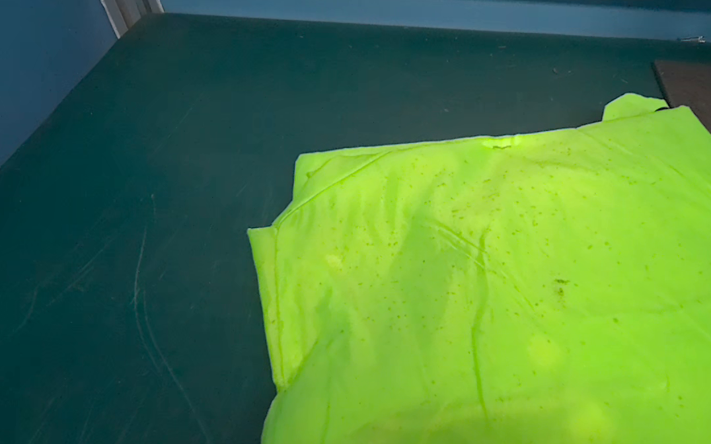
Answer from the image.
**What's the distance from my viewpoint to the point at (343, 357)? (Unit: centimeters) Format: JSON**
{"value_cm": 17.4}

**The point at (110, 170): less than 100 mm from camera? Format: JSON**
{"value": false}

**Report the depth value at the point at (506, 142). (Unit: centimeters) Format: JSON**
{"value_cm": 23.6}

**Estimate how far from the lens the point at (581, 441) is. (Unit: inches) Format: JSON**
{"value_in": 5.5}

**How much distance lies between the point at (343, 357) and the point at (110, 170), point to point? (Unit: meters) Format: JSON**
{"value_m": 0.184}

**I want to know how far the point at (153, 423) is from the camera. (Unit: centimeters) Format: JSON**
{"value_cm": 17.9}

